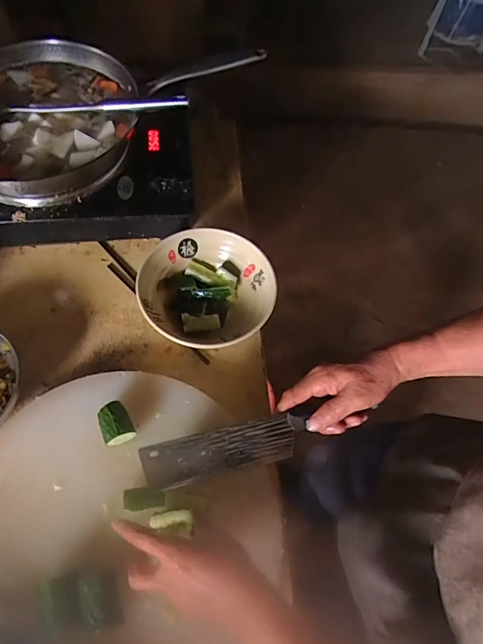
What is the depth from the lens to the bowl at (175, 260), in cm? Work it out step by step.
Opposite edges: (135, 288), (277, 288)
Physical size across the view ≈ 21.9 cm
Size in the image = 277 - 135 = 142 px
Focal length ≈ 420 px
Distance from the camera = focal length * physical size / size in the image = 420 * 21.9 / 142 = 64.8 cm
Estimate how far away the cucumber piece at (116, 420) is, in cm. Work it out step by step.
Opposite edges: (108, 402), (123, 443)
Physical size across the view ≈ 5.6 cm
Size in the image = sqrt((123 - 108)^2 + (443 - 402)^2) = 44 px
Distance from the camera = focal length * physical size / size in the image = 420 * 5.6 / 44 = 53.5 cm
